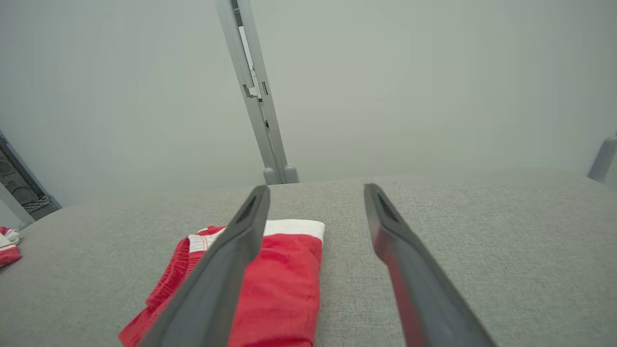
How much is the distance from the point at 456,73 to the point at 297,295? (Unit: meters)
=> 0.640
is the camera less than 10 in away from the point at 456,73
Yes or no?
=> No
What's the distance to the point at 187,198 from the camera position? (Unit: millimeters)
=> 438
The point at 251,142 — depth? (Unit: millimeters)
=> 736
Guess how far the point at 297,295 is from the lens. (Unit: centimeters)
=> 18.7
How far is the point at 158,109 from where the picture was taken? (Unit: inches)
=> 28.1
